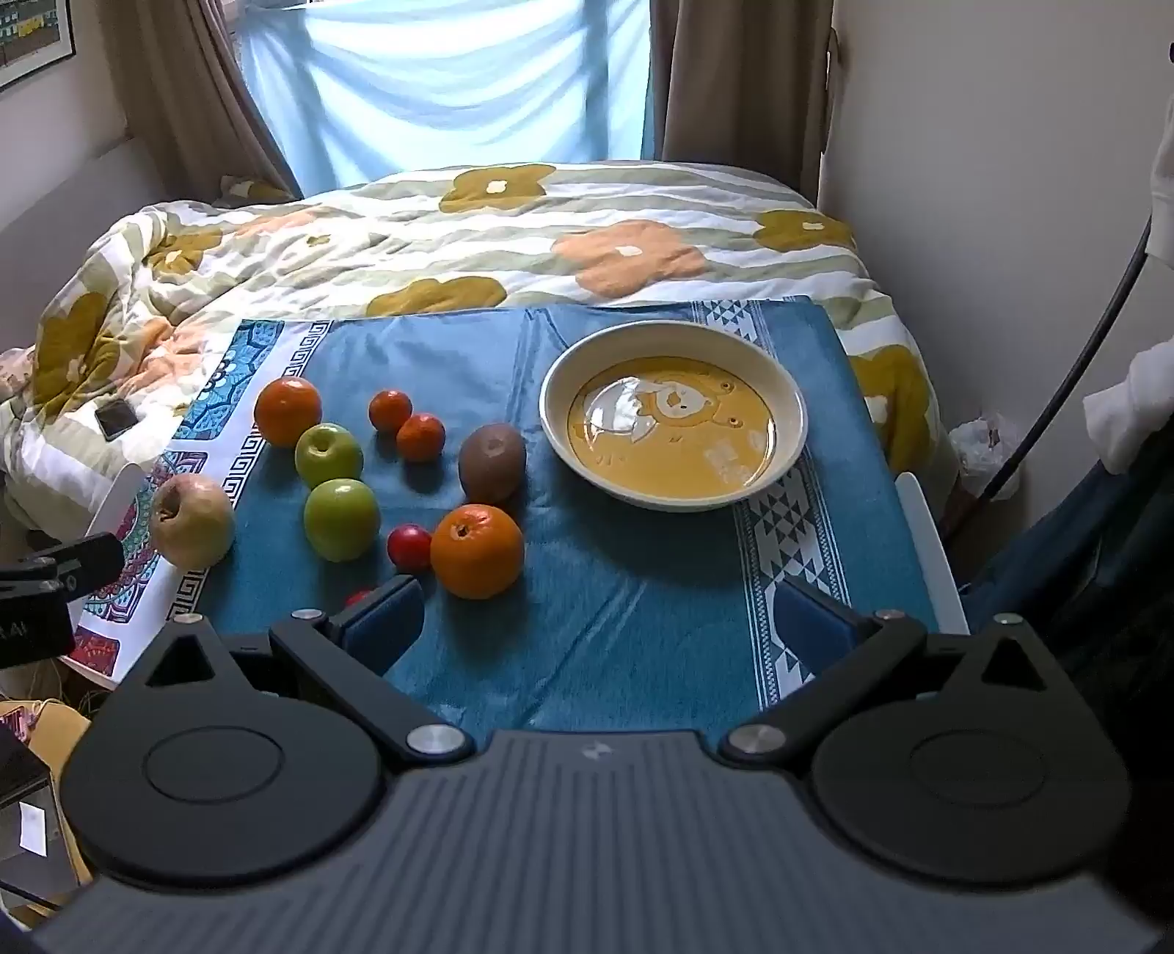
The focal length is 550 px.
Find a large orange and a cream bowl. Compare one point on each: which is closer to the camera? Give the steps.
Large orange: at (478, 548), depth ≈ 31.0 cm
Cream bowl: at (642, 339), depth ≈ 47.5 cm
Depths: 31.0 < 47.5
Answer: large orange
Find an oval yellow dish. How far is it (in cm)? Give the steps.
Pixel: (674, 415)
Edge pixels: (540, 416), (806, 416)
Size in pixels = 806 - 540 = 266 px
Physical size ≈ 20.0 cm
Depth = focal length × physical size / size in pixels = 550 × 20.0 / 266 = 41.4 cm
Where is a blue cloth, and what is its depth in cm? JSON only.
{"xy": [637, 617], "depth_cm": 32.5}
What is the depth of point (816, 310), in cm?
53.7
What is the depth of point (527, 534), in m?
0.365
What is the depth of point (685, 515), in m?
0.375
